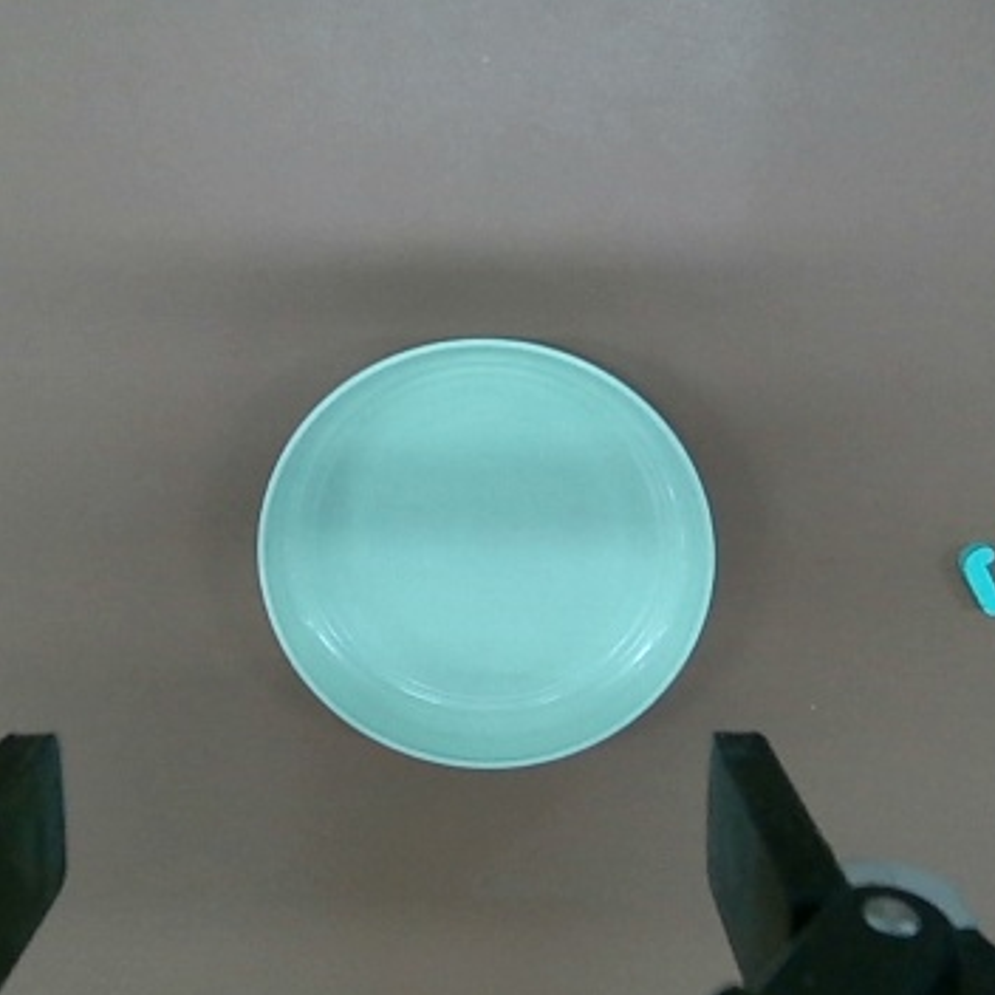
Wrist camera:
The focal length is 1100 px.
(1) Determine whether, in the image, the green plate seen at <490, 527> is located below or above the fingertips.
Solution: In the image, the green plate seen at <490, 527> is above the fingertips.
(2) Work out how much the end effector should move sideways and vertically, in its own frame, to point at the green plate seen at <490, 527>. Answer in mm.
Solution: It's 24 millimeters right and 50 millimeters down.
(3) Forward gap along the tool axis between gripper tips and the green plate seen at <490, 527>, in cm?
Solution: Around 32.7 centimeters to go.
